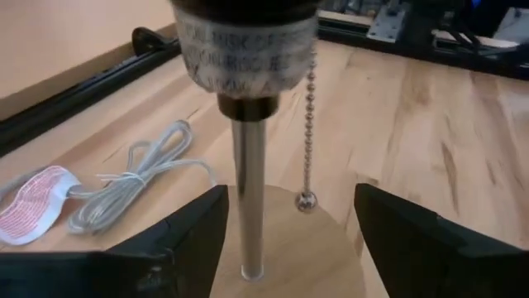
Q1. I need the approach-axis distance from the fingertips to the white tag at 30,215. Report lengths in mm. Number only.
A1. 95

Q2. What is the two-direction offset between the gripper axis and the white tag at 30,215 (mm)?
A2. 211 left, 72 down

